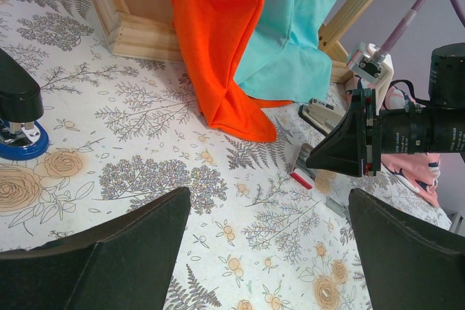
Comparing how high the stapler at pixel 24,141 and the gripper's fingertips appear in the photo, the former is higher.
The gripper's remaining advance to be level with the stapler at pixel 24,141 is 72 millimeters.
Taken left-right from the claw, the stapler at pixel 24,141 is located 202 millimeters left.
